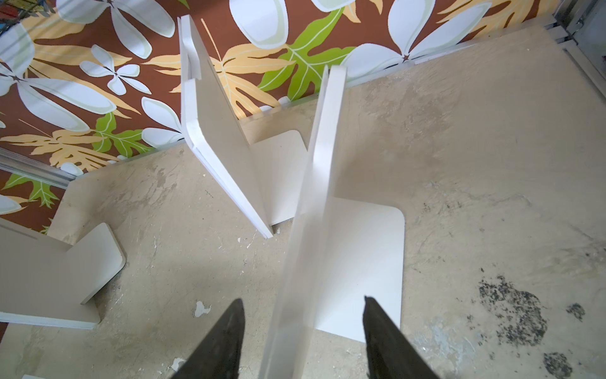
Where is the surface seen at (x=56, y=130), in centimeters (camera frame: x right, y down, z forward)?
(-57.8, -12.8, 49.9)

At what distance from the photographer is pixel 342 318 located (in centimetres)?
25.7

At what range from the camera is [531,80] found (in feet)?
0.922

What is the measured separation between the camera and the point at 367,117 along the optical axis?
1.138 ft

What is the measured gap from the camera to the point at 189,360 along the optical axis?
0.207 feet

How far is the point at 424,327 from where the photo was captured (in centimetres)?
22.8

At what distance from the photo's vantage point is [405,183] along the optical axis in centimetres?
28.8

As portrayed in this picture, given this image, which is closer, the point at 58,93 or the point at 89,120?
the point at 58,93

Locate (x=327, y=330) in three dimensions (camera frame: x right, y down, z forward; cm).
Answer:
(3.1, 16.0, 25.7)

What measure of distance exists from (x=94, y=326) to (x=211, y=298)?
0.254 metres

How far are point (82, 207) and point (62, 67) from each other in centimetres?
34.8

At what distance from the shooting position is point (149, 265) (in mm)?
399

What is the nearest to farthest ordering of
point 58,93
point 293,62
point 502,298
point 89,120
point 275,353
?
point 275,353 → point 502,298 → point 293,62 → point 58,93 → point 89,120

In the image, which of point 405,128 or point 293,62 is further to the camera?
point 293,62

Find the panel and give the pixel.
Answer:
[294, 262]

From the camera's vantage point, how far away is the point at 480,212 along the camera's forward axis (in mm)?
247

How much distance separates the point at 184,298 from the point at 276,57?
407 mm

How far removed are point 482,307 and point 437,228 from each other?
82 millimetres
